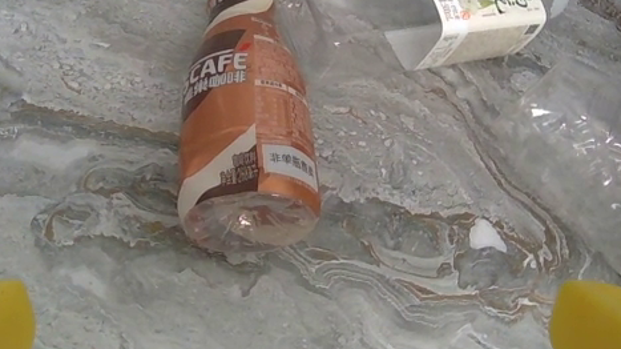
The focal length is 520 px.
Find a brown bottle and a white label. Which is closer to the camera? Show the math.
Brown bottle: pixel (248, 133), depth ~ 20.8 cm
White label: pixel (450, 7), depth ~ 28.9 cm
Compare the depths: 20.8 < 28.9
Closer to the camera: brown bottle
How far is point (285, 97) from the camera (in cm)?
22.4
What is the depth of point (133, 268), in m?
0.23
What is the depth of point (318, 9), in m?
0.28
